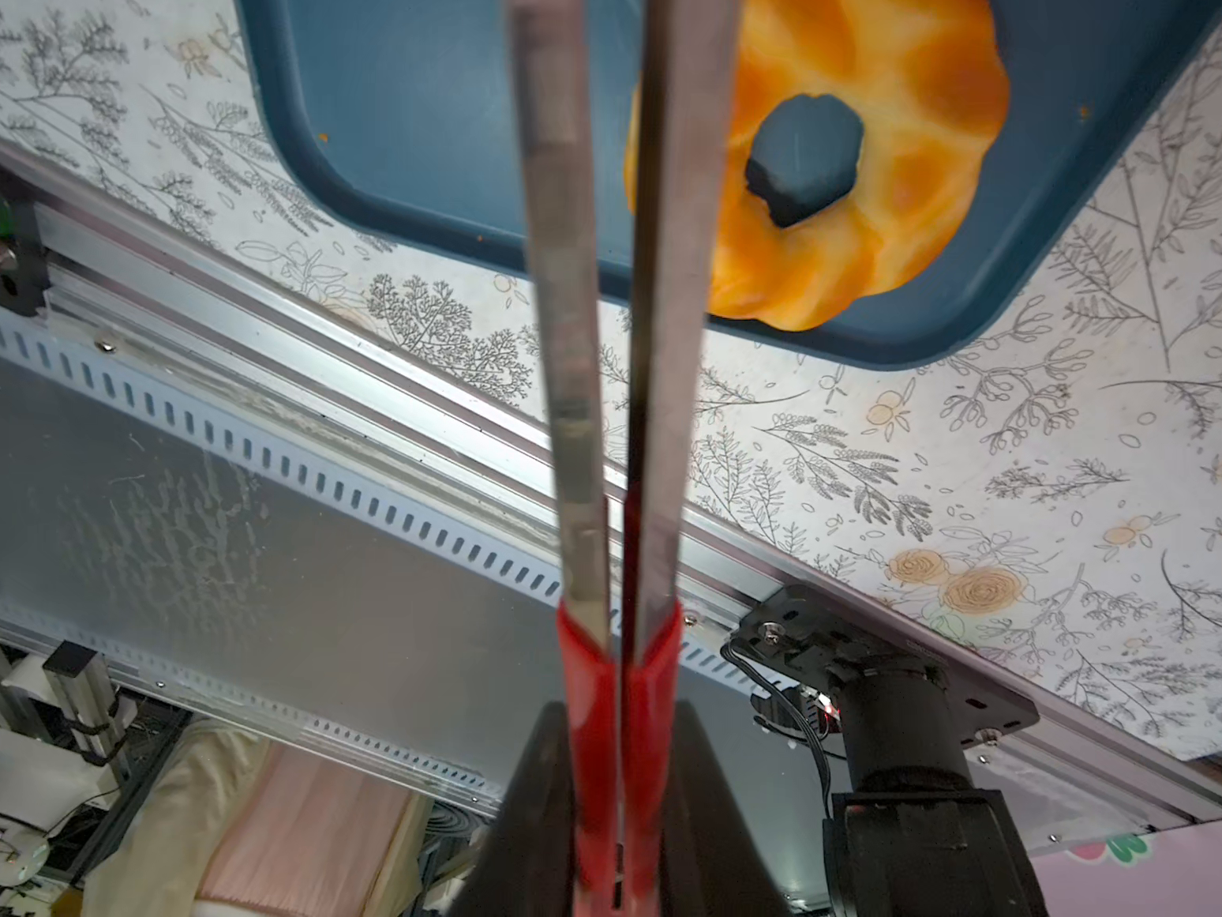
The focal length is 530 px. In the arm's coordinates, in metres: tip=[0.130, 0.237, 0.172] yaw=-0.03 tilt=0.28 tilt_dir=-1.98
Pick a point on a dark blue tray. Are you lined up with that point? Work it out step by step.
Dark blue tray: at (375, 50)
Where the gripper would land: (607, 741)
Error right in the picture ≈ -0.097 m
Error up in the picture ≈ 0.074 m
Picture right, in the arm's axes = (cos(yaw), sin(yaw)) = (cos(-0.03), sin(-0.03)) = (1.000, -0.030)
Picture up, in the arm's axes = (-sin(yaw), cos(yaw)) = (0.030, 1.000)
Move = error right · picture right + error up · picture up = -0.097 · (1.000, -0.030) + 0.074 · (0.030, 1.000) = (-0.095, 0.077) m
New position = tip + move = (0.130, 0.237) + (-0.095, 0.077) = (0.035, 0.314) m
Length of the move = √((-0.095)² + 0.077²) = 0.122 m
Lined up (within 0.02 m)? 0.122 ≥ 0.02, so no
